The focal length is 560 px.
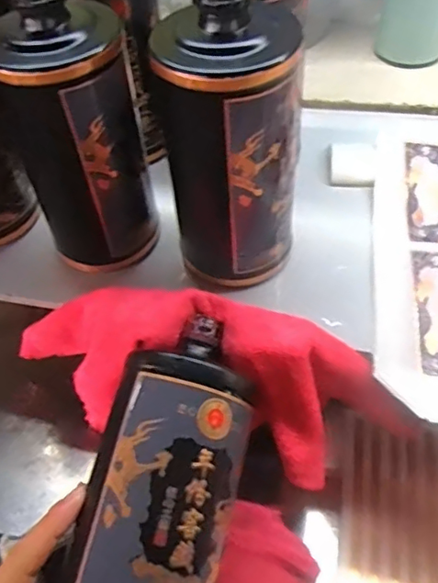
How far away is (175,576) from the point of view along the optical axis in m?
0.275

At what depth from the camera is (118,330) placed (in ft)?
1.146

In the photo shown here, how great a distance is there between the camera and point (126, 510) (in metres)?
0.281

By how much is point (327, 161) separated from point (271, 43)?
184 mm

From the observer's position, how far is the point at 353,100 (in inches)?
19.36

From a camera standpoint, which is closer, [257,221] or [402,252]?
[257,221]

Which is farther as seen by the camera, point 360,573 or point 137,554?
point 360,573

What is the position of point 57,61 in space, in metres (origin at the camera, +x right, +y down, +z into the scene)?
(-0.086, -0.122, 0.282)

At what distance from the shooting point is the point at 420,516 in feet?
1.359

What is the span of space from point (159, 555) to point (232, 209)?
7.07 inches

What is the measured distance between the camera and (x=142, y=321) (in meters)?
0.344

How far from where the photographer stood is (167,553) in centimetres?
27.6

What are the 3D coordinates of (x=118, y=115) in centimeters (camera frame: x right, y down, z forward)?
(-5.9, -10.4, 31.7)

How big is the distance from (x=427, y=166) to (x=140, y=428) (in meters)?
0.292

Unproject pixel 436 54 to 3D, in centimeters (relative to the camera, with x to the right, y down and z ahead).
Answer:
(20.2, -22.1, 50.7)

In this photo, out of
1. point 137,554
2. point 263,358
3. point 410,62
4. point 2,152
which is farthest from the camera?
point 410,62

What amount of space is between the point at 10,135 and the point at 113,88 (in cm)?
10.5

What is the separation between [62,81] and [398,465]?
13.75 inches

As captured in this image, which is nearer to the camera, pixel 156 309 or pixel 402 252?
pixel 156 309

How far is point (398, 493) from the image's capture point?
0.422 meters

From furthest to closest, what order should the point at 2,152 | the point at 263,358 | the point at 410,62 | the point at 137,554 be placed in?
the point at 410,62
the point at 2,152
the point at 263,358
the point at 137,554

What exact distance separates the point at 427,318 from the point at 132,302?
0.601 feet

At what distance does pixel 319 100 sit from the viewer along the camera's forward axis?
0.488 metres
